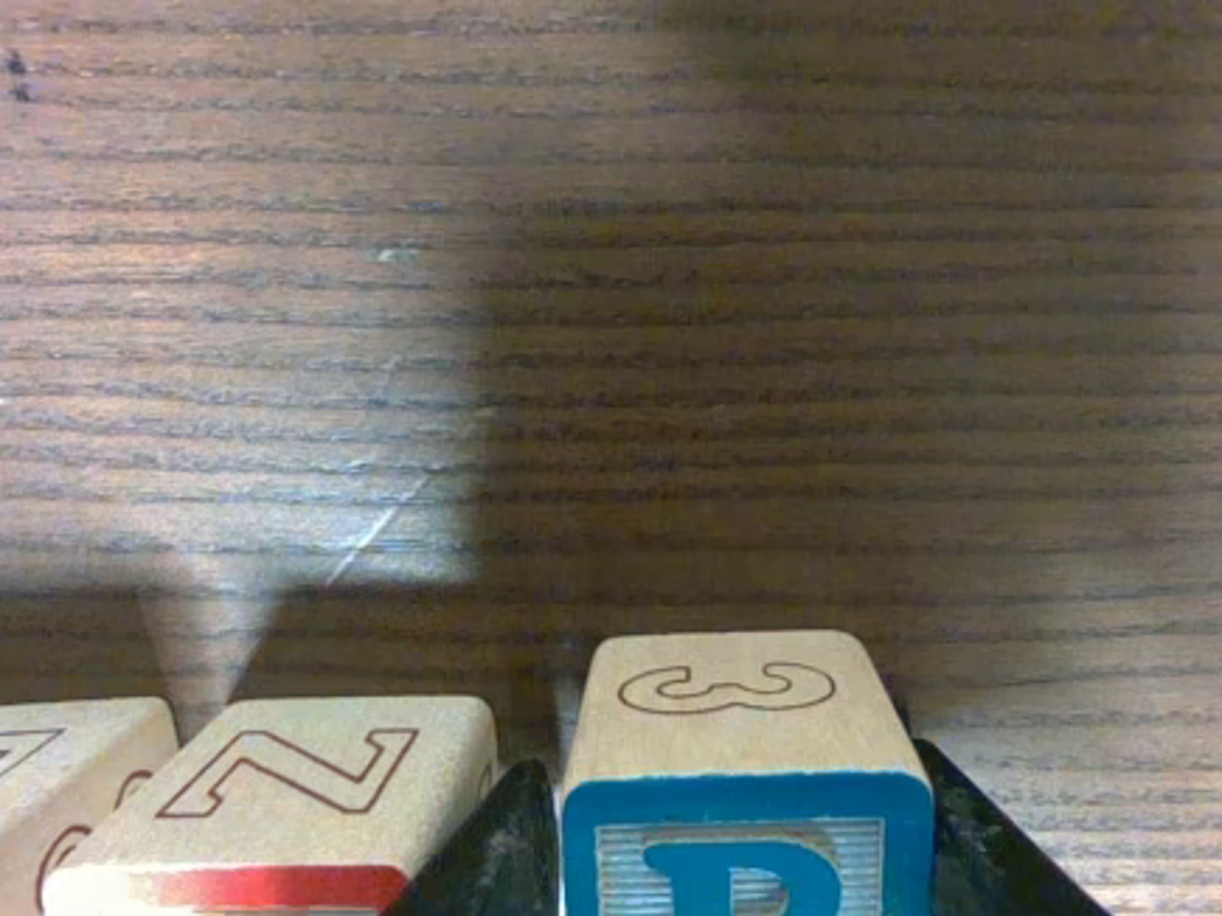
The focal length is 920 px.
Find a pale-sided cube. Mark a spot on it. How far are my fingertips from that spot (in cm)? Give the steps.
Where the fingertips would meet: pixel (703, 836), depth: about 9.5 cm
Pale-sided cube: pixel (748, 790), depth: about 7.3 cm
Ahead = object depth - fingertip depth = 7.3 - 9.5 = -2.2 cm
Right of the fingertips: about 0.4 cm
Down from the fingertips: about -1.2 cm
Straight-line distance = sqrt(ahead^2 + right^2 + down^2) = sqrt((-2.2)^2 + 0.4^2 + (-1.2)^2) = 2.5 cm
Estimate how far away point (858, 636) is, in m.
0.100
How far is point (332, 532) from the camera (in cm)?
9.7
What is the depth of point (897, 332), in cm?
9.3
